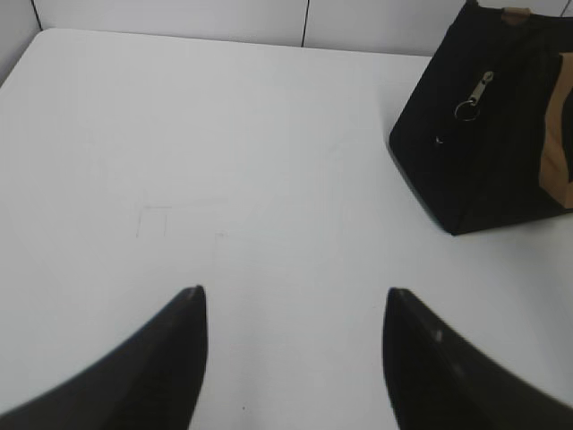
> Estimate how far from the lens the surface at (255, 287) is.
Approximately 0.412 m.
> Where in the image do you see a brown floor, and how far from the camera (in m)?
I can't tell, because I don't see any brown floor.
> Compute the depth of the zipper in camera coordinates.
About 0.391 m from the camera.
